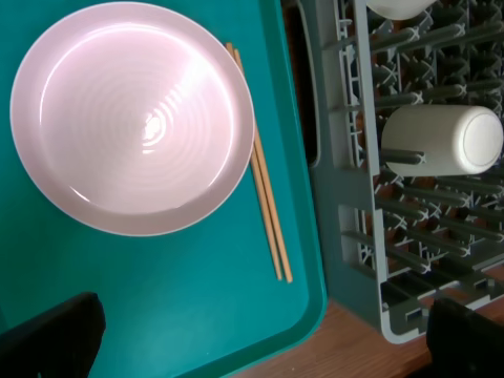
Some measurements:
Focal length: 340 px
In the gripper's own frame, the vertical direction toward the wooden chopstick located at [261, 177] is down.
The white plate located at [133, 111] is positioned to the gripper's left.
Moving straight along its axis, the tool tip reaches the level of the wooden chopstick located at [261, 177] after 24cm.
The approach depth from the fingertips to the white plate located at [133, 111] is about 22cm.
